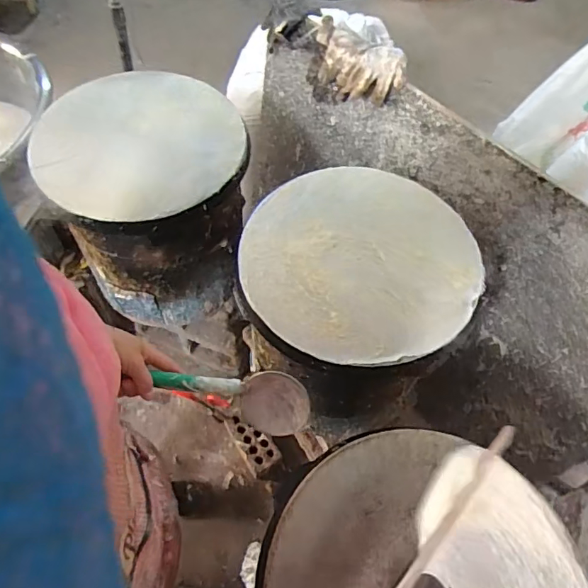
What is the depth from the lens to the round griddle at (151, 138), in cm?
92.4
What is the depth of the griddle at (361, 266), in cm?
79.8
